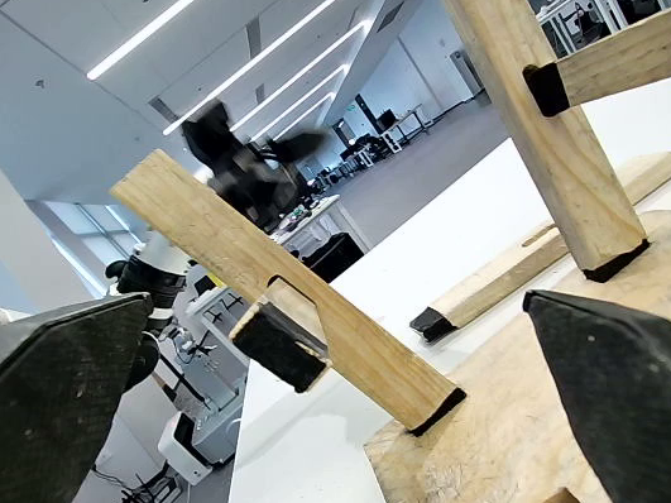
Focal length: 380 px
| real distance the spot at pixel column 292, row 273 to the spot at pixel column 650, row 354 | 18 cm |
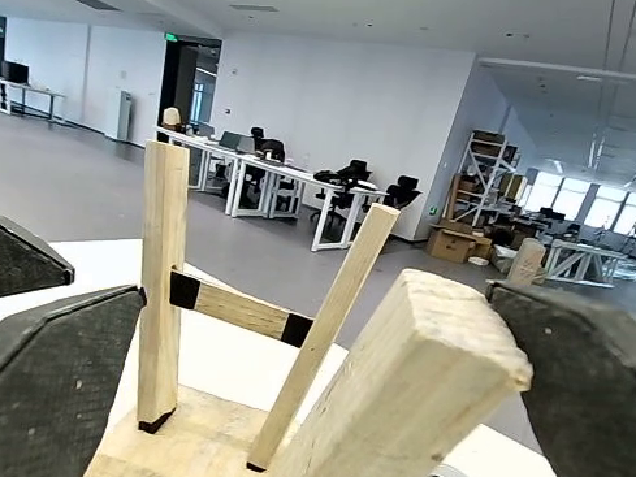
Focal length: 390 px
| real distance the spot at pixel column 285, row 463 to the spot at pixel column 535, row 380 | 8 cm |
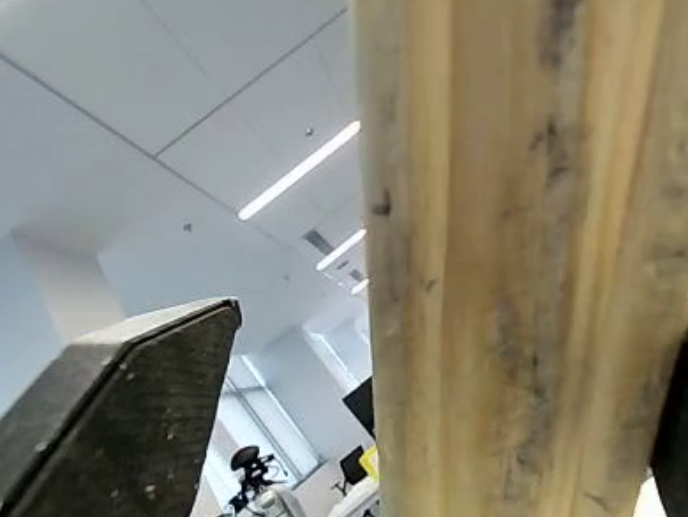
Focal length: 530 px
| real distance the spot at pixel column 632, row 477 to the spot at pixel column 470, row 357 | 3 cm |
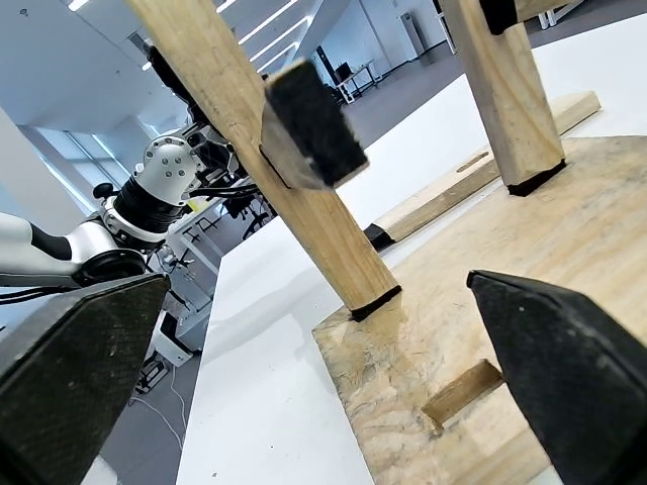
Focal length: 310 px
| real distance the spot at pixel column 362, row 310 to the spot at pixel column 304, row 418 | 8 cm |
